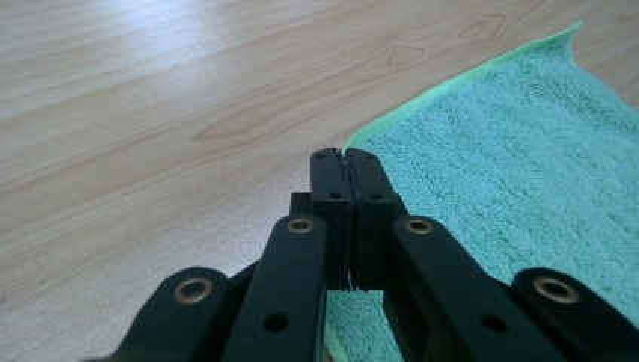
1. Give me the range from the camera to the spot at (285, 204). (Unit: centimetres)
14.2 centimetres
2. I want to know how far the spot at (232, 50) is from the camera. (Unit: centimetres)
18.3 centimetres
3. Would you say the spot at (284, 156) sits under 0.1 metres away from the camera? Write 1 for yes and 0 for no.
0
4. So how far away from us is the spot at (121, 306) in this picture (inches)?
4.4 inches
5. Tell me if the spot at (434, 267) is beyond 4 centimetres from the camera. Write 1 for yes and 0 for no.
1
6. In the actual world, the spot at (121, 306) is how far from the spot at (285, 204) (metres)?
0.070 metres
